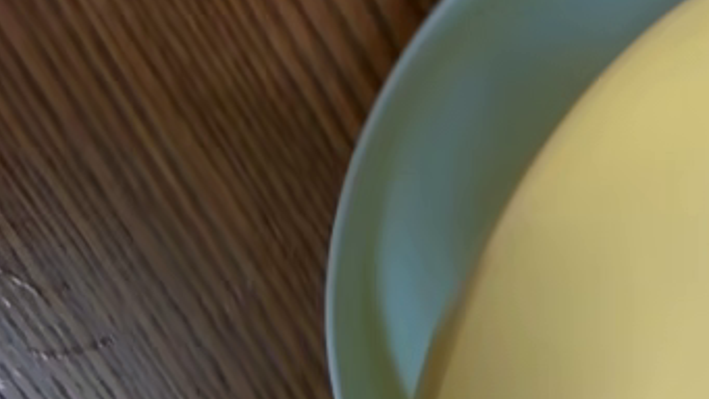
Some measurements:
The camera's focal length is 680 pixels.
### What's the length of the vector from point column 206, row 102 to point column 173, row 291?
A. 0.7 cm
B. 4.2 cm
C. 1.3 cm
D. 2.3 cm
B.

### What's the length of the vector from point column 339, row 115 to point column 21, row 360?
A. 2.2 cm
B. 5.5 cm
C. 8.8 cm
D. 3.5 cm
C.

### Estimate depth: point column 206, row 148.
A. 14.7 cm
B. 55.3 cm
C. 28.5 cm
A.

